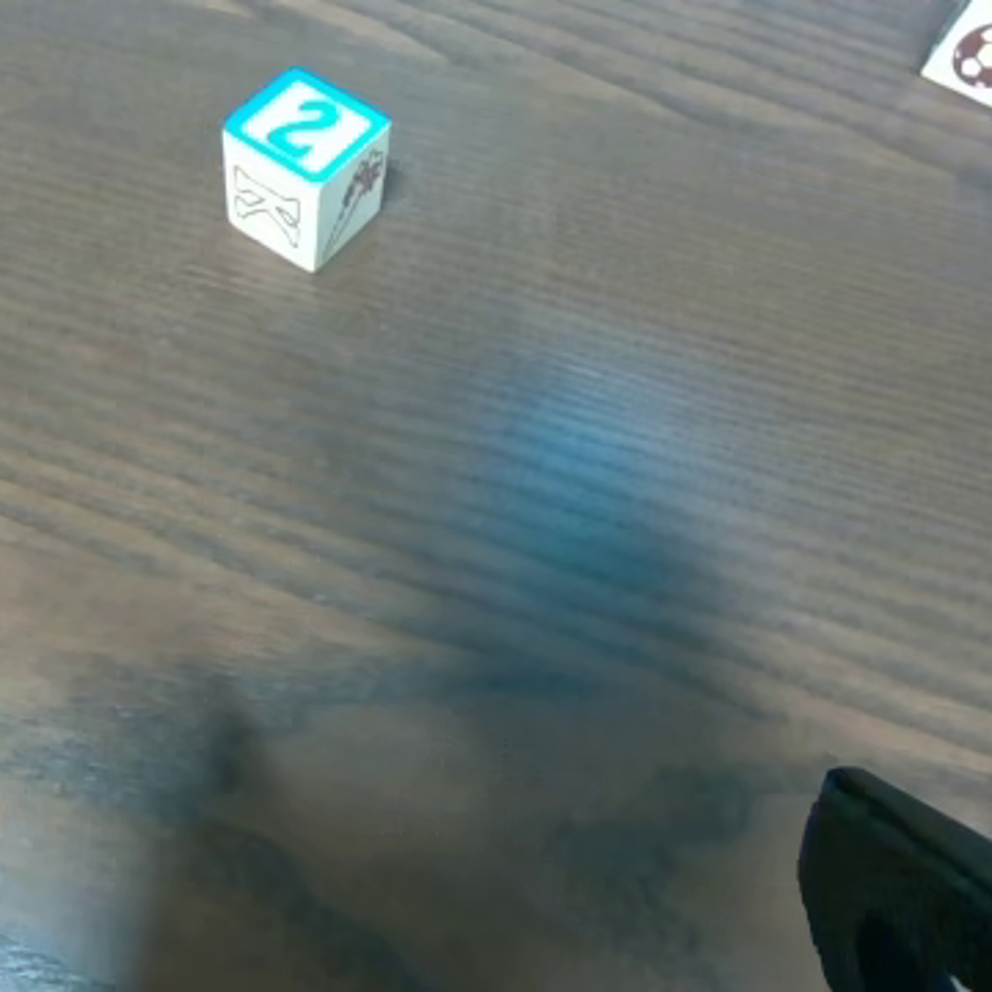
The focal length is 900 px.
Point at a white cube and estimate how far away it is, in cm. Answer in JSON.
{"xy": [304, 139], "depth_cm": 20.6}
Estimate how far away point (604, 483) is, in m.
0.209
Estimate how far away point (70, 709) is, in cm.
17.4
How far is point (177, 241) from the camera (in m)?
0.229
